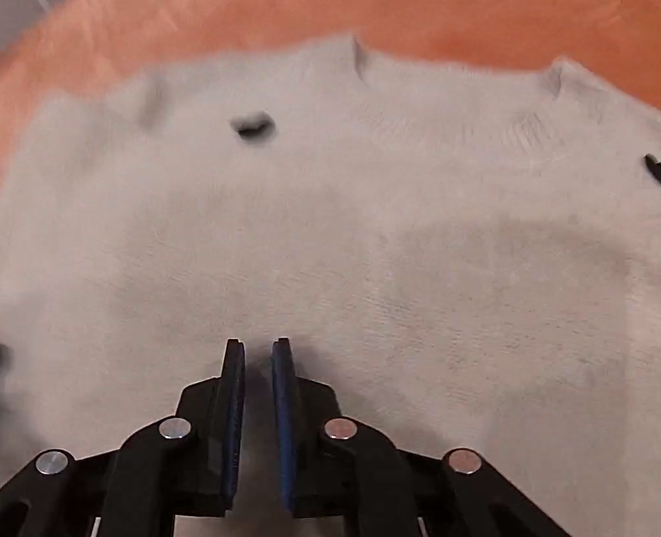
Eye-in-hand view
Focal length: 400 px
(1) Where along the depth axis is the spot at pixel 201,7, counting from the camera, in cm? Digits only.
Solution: 31
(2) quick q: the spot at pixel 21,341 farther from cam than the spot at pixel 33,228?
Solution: No.
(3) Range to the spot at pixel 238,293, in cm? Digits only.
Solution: 15
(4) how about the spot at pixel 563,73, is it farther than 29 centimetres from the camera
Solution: No.
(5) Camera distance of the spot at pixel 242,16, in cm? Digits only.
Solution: 28
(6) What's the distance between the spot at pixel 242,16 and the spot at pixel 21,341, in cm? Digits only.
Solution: 29
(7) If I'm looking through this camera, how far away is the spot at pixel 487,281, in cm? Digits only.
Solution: 14
